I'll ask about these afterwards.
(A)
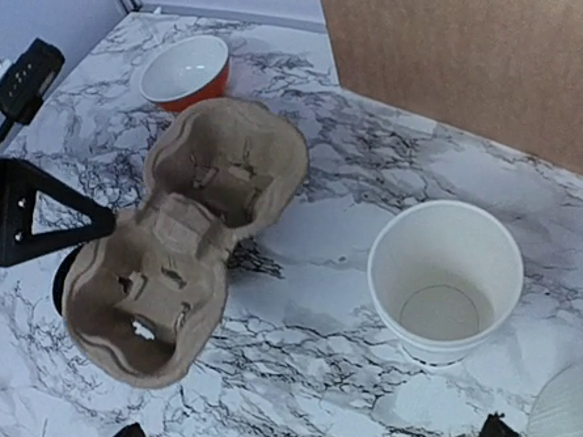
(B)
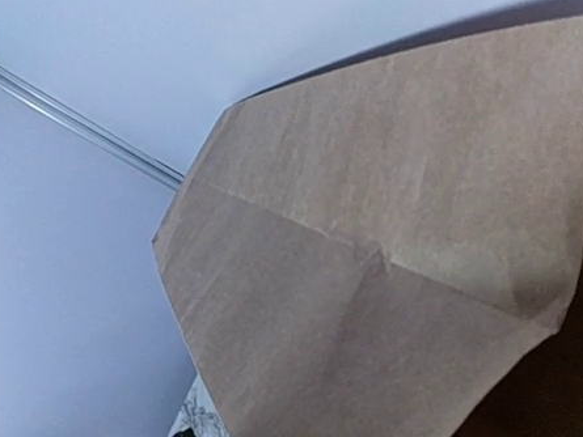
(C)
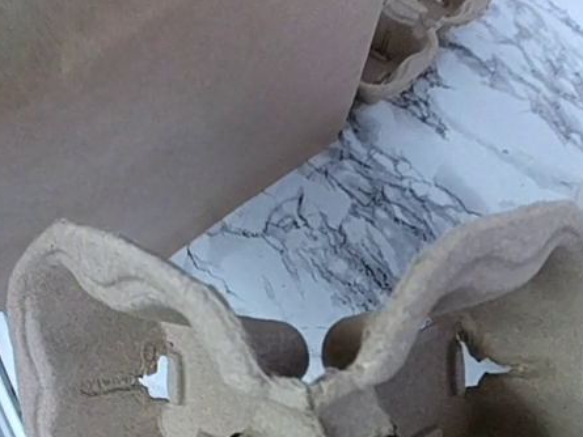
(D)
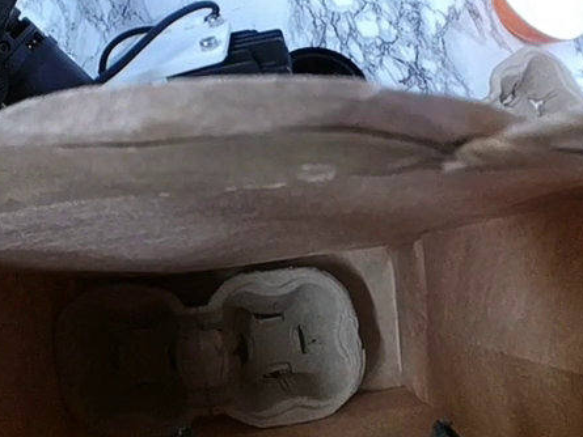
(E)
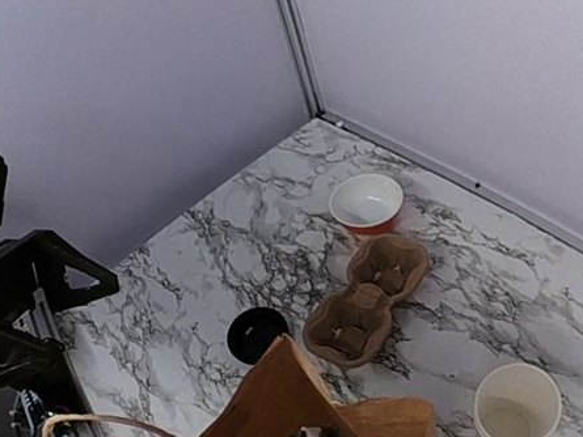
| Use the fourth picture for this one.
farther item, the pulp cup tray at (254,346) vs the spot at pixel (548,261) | The pulp cup tray at (254,346) |
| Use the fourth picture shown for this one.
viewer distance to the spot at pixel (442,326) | 25.4 centimeters |
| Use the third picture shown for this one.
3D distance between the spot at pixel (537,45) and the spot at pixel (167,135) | 40.3 centimeters |
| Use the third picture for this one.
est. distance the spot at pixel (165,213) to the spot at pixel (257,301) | 9.7 centimeters |
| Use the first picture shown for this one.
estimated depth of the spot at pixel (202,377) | 37.1 centimeters |
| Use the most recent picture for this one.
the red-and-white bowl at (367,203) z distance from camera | 74.3 centimeters |
